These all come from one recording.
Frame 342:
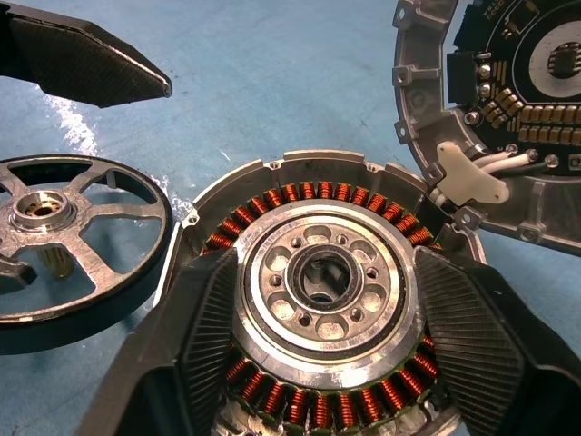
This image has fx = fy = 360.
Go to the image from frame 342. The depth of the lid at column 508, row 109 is 3.8 inches.
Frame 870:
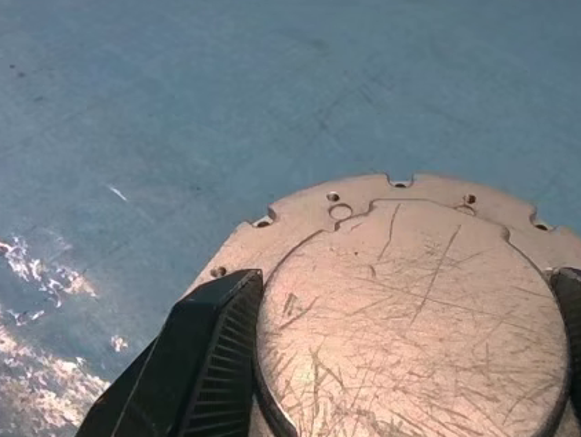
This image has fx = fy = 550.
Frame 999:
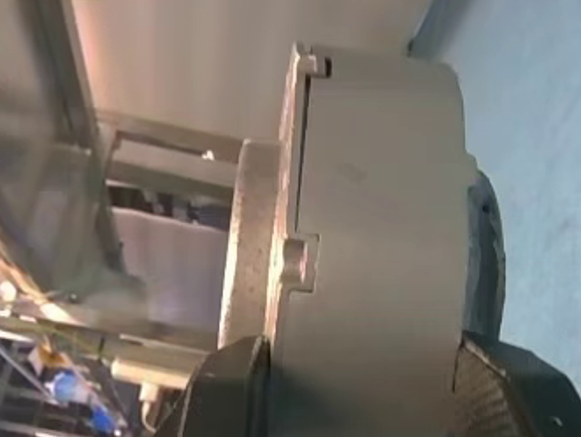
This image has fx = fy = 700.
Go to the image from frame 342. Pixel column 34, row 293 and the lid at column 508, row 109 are 6.9 inches apart.
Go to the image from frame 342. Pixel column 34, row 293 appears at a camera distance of 5.4 inches.
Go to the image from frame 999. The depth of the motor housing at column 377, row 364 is 3.6 inches.
